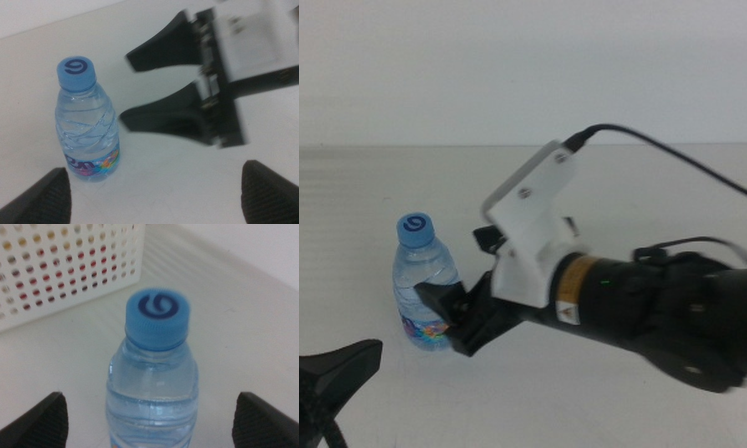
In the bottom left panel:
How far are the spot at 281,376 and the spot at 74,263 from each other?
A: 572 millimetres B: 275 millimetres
B
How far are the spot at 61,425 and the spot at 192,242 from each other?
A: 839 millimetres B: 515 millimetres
B
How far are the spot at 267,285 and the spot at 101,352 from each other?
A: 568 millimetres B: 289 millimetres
B
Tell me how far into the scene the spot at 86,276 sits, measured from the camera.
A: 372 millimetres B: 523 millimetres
A
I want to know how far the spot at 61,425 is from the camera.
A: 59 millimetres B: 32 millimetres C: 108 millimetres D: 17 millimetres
C
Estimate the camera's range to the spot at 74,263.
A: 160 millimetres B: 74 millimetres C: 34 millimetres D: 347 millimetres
D
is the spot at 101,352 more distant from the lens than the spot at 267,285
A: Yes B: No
B
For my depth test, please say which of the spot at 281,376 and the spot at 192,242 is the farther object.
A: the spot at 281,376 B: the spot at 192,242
B
